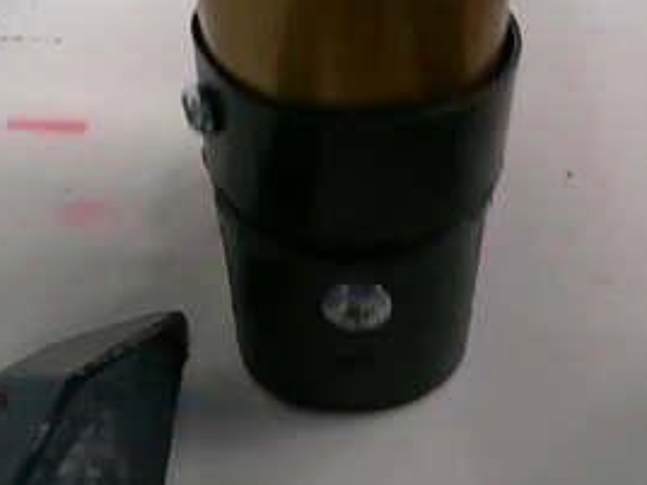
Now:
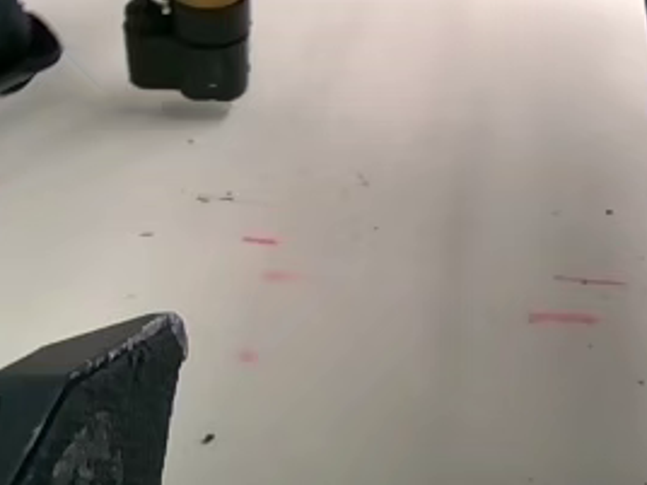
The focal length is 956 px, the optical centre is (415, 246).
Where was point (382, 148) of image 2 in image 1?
out of view
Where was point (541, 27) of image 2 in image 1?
out of view
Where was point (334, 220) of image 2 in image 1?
hidden
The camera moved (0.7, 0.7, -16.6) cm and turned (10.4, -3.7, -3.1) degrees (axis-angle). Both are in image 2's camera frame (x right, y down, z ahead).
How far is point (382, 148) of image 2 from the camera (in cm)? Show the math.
In image 1: out of view, so can't triangulate
Depth ≈ 35.0 cm
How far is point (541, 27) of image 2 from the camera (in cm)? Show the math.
In image 1: out of view, so can't triangulate
Depth ≈ 45.1 cm
